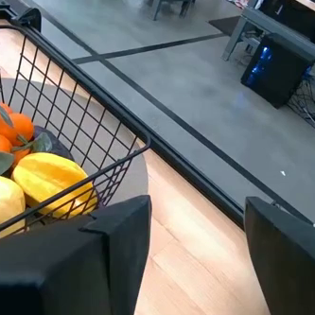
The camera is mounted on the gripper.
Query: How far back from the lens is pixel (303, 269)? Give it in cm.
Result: 6.8 centimetres
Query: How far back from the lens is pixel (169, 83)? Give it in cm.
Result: 225.1 centimetres
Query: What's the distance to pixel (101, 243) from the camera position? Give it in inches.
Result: 2.5 inches
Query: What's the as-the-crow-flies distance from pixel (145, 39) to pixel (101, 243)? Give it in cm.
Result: 281.0 centimetres
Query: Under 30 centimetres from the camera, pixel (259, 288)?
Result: no
